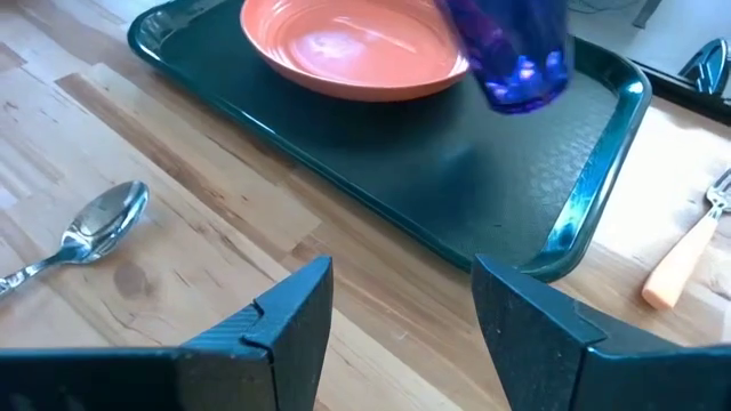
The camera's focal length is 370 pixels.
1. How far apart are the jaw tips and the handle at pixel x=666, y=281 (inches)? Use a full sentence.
From the end effector fingertips to the handle at pixel x=666, y=281 it is 9.6 in.
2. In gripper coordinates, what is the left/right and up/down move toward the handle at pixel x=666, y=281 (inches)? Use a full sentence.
Aligning the claw with the handle at pixel x=666, y=281 in the gripper frame takes 7.6 in right and 3.2 in down.
